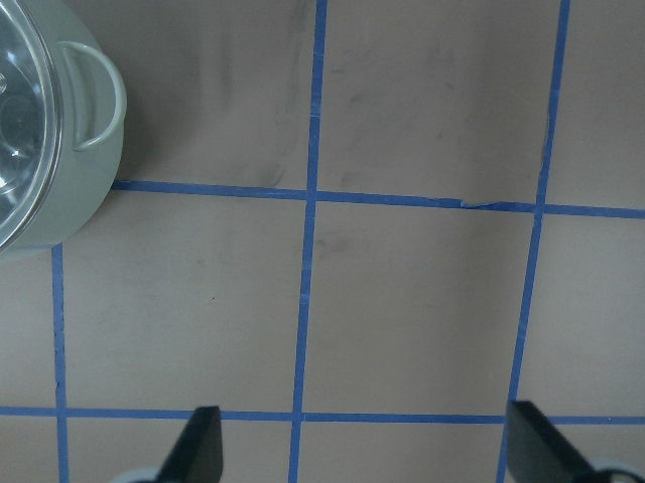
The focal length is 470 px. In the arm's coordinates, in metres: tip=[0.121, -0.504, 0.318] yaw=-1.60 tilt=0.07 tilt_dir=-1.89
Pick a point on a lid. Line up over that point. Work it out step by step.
Lid: at (30, 125)
Going straight down, the gripper lands at: (316, 264)
Offset right in the image: about -0.240 m
Offset up in the image: about 0.133 m
Image right, in the arm's axes = (cos(yaw), sin(yaw)) = (cos(-1.60), sin(-1.60)) = (-0.029, -1.000)
Image up, in the arm's axes = (-sin(yaw), cos(yaw)) = (1.000, -0.029)
Move = offset right * image right + offset up * image up = -0.240 * (-0.029, -1.000) + 0.133 * (1.000, -0.029) = (0.140, 0.236) m
New position = tip + move = (0.121, -0.504) + (0.140, 0.236) = (0.261, -0.268) m
Distance to move = sqrt(0.140^2 + 0.236^2) = 0.274 m
Lined up before moving (within 0.02 m)? 0.274 >= 0.02, so no
